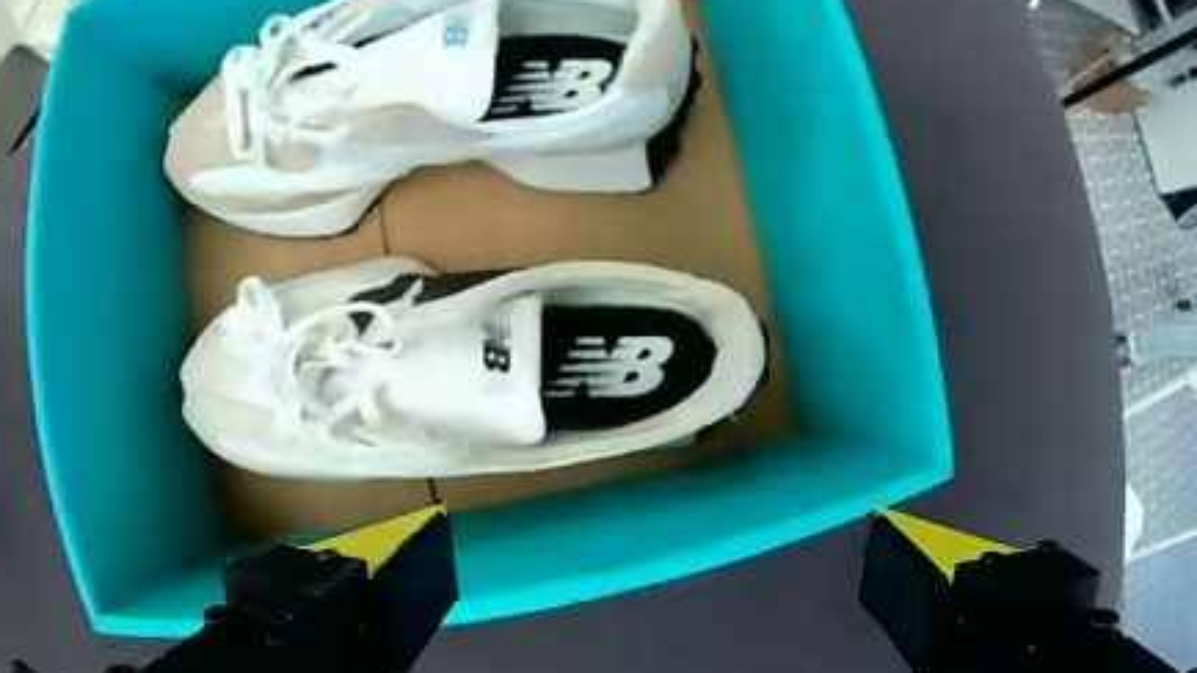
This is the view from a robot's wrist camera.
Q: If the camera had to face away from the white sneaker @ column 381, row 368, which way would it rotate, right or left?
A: Right
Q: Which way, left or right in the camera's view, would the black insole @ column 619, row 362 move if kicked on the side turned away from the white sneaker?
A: Left
